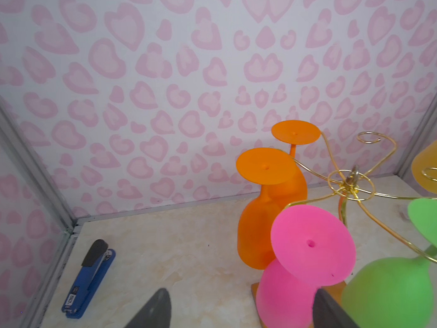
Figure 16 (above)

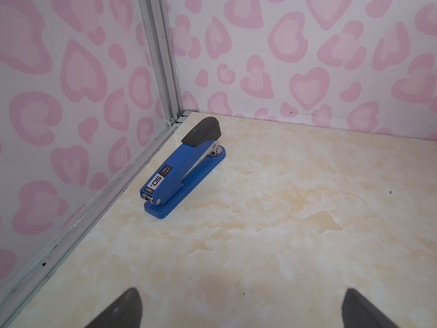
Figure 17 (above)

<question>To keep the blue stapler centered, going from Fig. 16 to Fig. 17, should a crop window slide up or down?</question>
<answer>Up.</answer>
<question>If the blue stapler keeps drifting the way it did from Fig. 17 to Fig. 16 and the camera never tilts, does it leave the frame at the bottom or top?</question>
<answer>Bottom.</answer>
